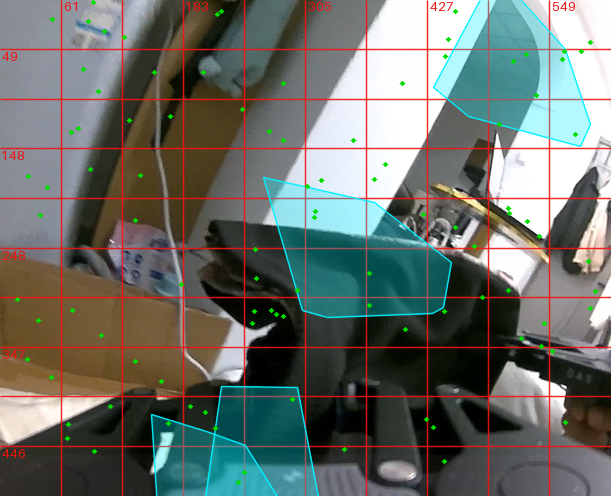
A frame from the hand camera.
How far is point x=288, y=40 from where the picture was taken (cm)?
Its depth is about 74.3 cm.

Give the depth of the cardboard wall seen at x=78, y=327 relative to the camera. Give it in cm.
Close to 53.8 cm.

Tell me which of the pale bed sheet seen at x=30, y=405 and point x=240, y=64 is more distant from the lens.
Point x=240, y=64 is further away.

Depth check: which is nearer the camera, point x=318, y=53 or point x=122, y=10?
Point x=122, y=10, by the look of it.

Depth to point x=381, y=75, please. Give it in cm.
That's 56.4 cm.

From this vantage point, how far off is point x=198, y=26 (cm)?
It's roughly 65.9 cm from the lens.

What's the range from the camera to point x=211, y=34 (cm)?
The depth is 66.2 cm.

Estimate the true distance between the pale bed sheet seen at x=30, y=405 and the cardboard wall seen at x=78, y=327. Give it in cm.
Straight line: 17.3 cm.

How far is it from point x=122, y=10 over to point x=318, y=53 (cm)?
Best guess: 37.0 cm.

